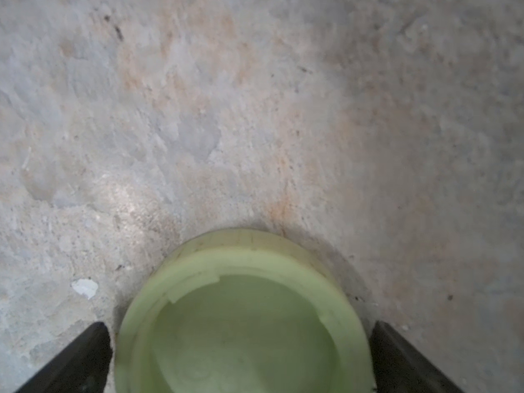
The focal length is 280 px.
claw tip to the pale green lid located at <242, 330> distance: 0.3 cm
